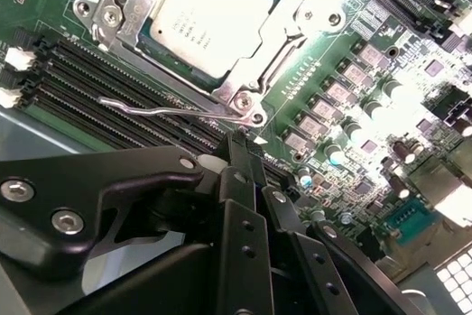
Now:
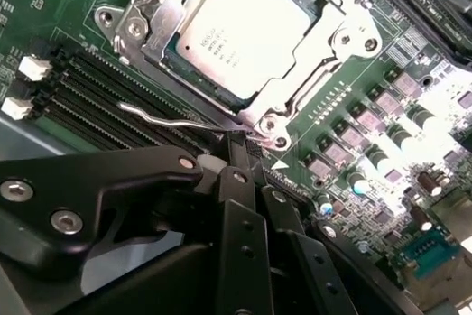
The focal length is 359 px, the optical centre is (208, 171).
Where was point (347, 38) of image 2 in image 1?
[310, 14]
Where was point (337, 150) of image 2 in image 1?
[311, 123]
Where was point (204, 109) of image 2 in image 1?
[182, 90]
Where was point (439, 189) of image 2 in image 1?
[412, 156]
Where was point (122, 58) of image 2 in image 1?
[101, 45]
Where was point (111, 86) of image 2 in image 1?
[93, 73]
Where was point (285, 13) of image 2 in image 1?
out of view
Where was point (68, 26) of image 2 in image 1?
[49, 18]
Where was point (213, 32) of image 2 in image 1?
[183, 16]
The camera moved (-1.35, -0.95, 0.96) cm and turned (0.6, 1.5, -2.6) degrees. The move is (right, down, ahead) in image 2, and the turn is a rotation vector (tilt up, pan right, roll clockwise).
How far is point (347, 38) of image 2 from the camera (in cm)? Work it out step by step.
Same point in image 1: (310, 14)
Lens distortion: small
With the camera's turn undone = (310, 14) rotated by (-0.6, -1.5, 2.6) degrees = (306, 24)
Shift in x = 306 - 347 = -41 px
Pixels from centre = 306 - 208 = 98 px
Depth = (focal length · move right - pixels from centre · move ahead) / shift = (359 · (-1.35) - 98 · 0.96) / (-41) = (-484.65 - 94.08) / (-41) = -578.73 / (-41) = 14.1 cm
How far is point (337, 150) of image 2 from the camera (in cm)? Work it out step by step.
Same point in image 1: (311, 123)
Lens distortion: small
With the camera's turn undone = (311, 123) rotated by (-0.6, -1.5, 2.6) degrees = (303, 132)
Shift in x = 303 - 337 = -34 px
Pixels from centre = 303 - 208 = 95 px
Depth = (focal length · move right - pixels from centre · move ahead) / shift = (359 · (-1.35) - 95 · 0.96) / (-34) = (-484.65 - 91.2) / (-34) = -575.85 / (-34) = 16.9 cm
